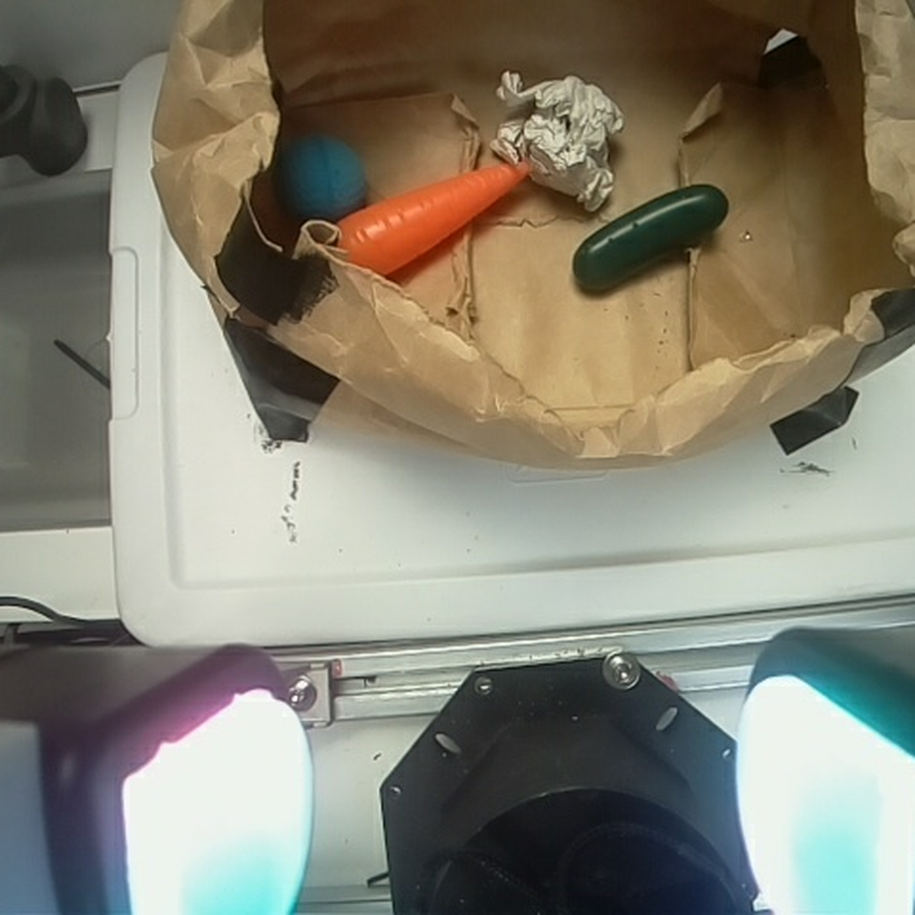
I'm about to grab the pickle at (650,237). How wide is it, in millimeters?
To grasp the pickle at (650,237), the gripper must open about 26 mm.

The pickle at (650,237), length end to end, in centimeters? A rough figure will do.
Tip to tip, the pickle at (650,237) measures about 7 cm.

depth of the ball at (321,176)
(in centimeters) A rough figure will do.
Looking through the camera, the ball at (321,176) is about 27 cm away.

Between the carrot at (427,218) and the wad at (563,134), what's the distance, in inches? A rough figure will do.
Between the carrot at (427,218) and the wad at (563,134), the distance is 3 in.

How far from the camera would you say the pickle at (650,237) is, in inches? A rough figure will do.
The pickle at (650,237) has a depth from the camera of 11 in.

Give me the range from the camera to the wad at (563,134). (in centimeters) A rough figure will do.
The wad at (563,134) has a depth from the camera of 26 cm.

